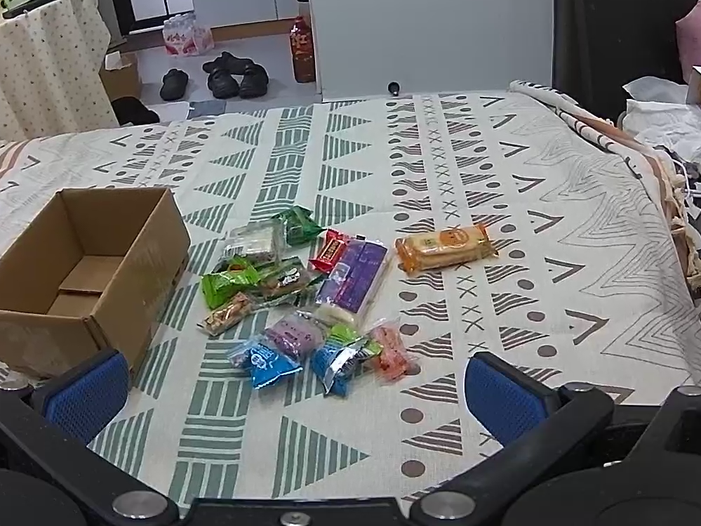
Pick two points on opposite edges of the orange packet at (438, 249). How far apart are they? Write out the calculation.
Actual size ~ 9.6 cm
Endpoints: (397, 259), (488, 237)
Size in the image = sqrt((488 - 397)**2 + (259 - 237)**2) = 94 px
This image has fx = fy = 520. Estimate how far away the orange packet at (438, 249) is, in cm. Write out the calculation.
Distance = focal length * actual size / size in the image = 520 * 9.6 / 94 = 53.1 cm
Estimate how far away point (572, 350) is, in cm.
39.0
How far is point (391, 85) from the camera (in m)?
1.771
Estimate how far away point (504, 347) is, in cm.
41.0
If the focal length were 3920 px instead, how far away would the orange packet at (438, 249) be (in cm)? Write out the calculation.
Distance = focal length * actual size / size in the image = 3920 * 9.6 / 94 = 400.3 cm
